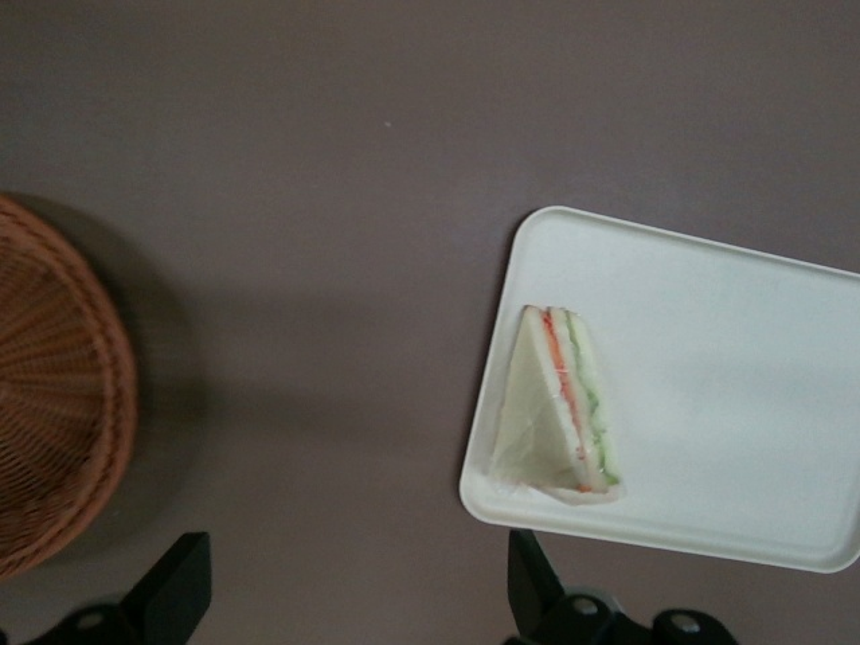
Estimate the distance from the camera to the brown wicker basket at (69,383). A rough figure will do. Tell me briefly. Estimated at 387 mm.
